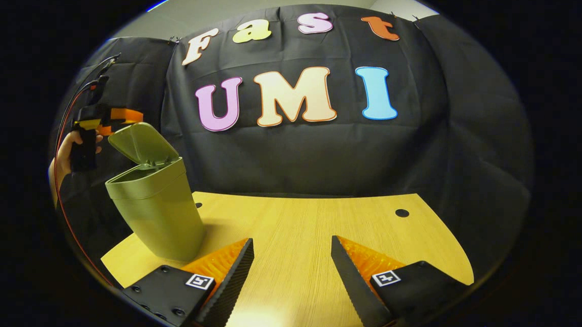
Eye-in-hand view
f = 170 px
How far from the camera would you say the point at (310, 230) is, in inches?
Somewhere near 17.6 inches.

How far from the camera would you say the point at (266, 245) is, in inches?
Somewhere near 15.4 inches.

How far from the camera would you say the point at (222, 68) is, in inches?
Somewhere near 27.6 inches.

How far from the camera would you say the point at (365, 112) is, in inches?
Somewhere near 24.3 inches.

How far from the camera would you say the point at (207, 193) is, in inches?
Somewhere near 29.6 inches.

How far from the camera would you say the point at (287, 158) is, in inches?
Somewhere near 28.8 inches.

